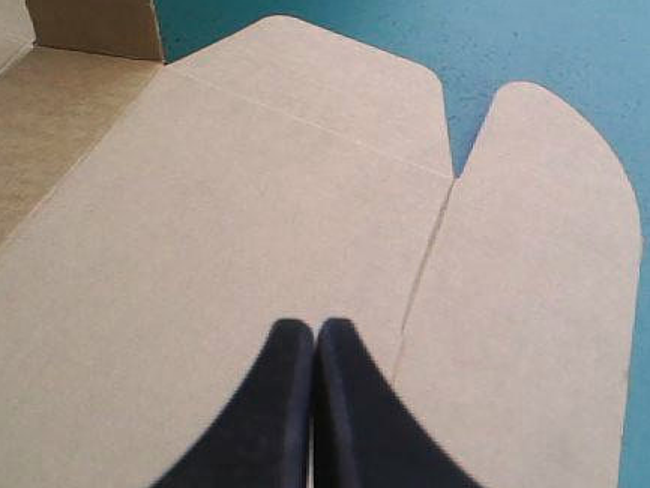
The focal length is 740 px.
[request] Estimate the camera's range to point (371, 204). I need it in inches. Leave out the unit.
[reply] 15.0
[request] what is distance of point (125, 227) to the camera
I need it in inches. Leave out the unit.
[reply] 13.4
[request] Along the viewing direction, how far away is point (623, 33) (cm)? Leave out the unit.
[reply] 52.2
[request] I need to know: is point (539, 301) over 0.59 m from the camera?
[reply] No
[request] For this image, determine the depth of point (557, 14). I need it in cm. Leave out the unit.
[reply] 53.2
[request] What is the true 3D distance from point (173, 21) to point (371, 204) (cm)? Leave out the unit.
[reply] 20.6
